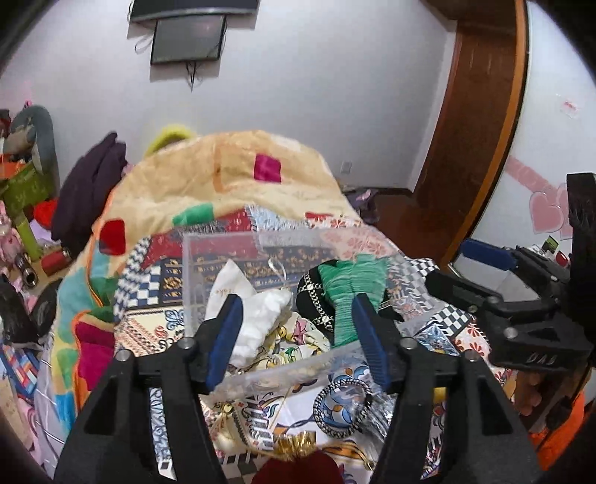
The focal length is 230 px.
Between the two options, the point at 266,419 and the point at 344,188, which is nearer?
the point at 266,419

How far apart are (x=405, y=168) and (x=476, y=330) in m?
2.066

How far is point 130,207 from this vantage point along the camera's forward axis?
0.456m

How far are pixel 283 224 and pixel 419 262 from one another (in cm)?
28.0

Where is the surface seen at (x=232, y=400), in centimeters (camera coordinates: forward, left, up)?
(16.5, 6.0, -14.6)

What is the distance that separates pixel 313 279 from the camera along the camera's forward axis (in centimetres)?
27.3

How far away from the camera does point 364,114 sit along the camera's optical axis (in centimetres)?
149.3

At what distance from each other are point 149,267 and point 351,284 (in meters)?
0.271

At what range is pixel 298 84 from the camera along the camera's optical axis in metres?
1.203

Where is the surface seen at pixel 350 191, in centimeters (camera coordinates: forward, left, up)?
(144.3, -33.8, 31.7)

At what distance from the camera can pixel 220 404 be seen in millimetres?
159

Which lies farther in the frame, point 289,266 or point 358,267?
point 289,266

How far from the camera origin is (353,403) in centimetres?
18.1

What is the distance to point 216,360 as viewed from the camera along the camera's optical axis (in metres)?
0.073

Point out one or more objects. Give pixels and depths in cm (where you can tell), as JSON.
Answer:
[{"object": "clear plastic box", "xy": [208, 260]}, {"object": "floral cloth", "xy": [294, 339], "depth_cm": 21.5}, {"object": "white fluffy cloth", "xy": [260, 317], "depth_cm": 18.7}, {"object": "black-and-white cord bracelet", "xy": [343, 406]}, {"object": "beige patchwork quilt", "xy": [231, 175], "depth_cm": 58.8}, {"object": "green knit cloth", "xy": [350, 287], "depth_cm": 23.5}]

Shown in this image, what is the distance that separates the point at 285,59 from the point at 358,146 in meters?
0.889

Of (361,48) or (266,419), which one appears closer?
(266,419)

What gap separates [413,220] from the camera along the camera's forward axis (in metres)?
1.832
